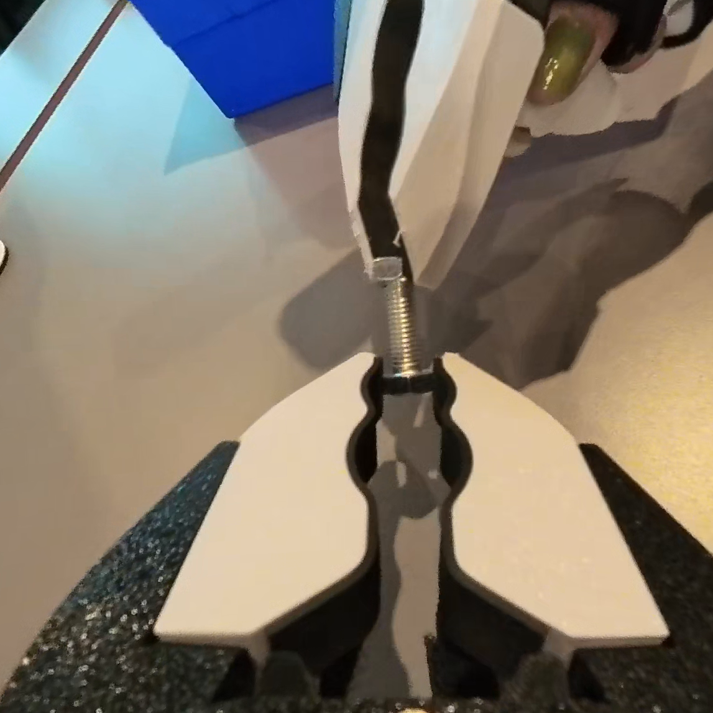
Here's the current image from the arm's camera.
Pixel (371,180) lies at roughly 13.4 cm from the camera.
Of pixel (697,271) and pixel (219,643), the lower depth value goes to pixel (219,643).
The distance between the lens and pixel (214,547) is 7.5 cm.
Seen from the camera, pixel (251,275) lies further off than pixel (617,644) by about 20.6 cm.
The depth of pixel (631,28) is 10.8 cm.
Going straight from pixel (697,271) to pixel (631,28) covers 9.5 cm.
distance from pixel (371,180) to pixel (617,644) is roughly 11.5 cm
